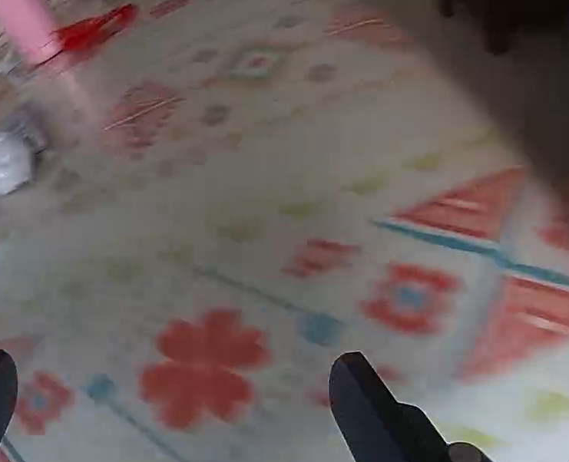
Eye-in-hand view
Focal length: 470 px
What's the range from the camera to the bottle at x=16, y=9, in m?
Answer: Around 0.437 m.
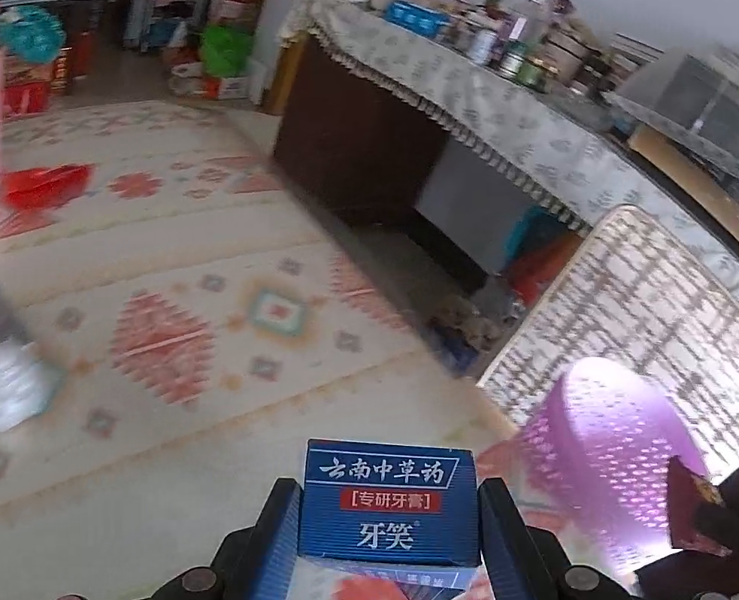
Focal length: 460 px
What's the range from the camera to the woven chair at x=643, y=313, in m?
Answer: Around 0.579 m.
